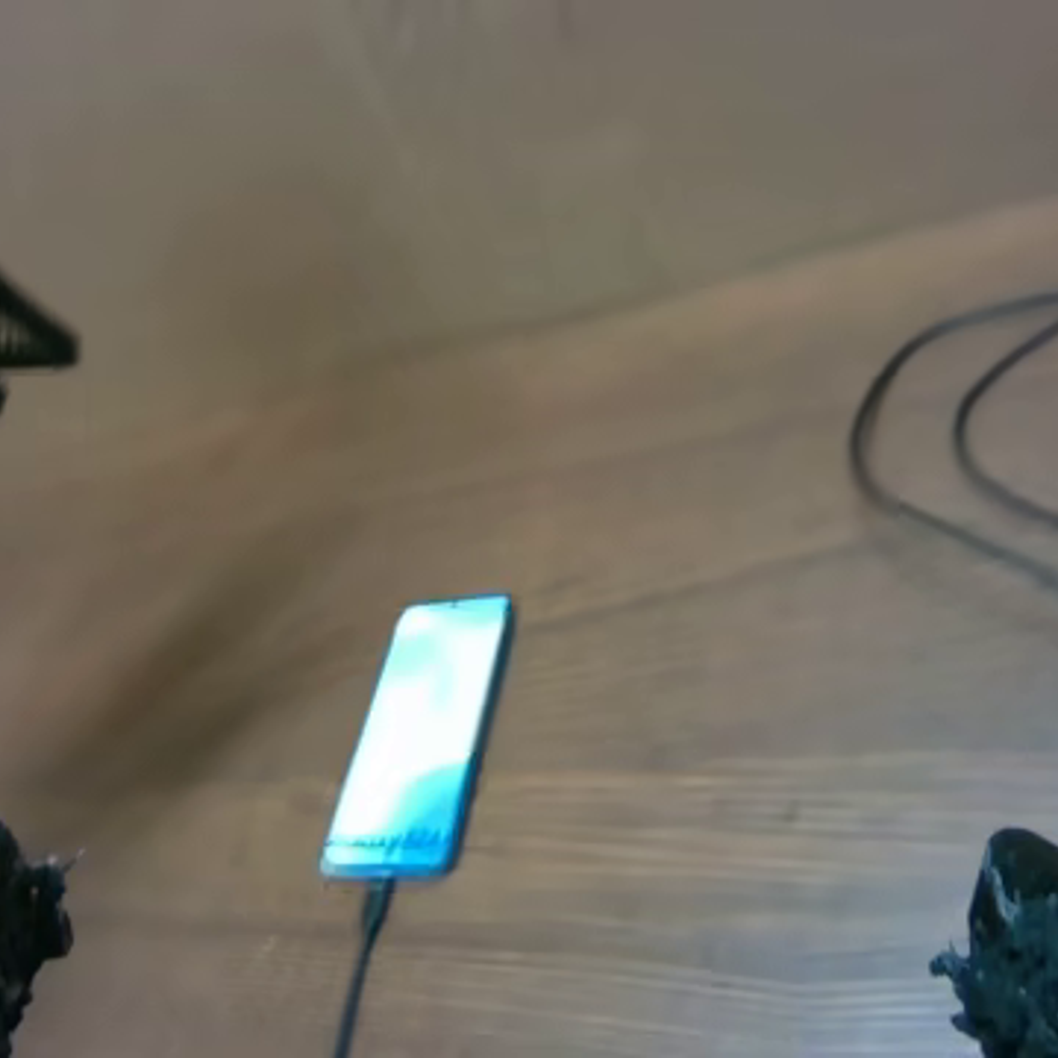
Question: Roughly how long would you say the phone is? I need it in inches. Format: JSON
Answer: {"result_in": 6.3}

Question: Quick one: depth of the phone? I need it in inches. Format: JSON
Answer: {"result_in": 18.4}

